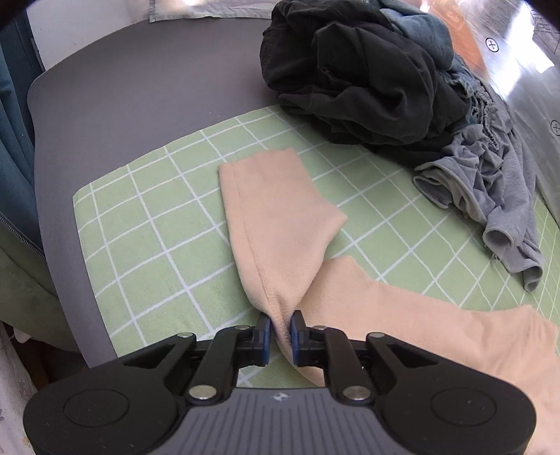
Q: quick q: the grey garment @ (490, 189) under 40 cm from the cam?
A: Yes
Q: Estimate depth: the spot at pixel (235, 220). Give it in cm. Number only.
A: 21.6
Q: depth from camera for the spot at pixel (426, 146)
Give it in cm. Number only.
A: 25.5
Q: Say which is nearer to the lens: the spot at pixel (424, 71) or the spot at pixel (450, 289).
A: spot at pixel (424, 71)
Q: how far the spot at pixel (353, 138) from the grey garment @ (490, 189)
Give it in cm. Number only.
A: 19.6
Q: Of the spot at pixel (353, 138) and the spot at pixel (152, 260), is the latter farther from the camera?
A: No
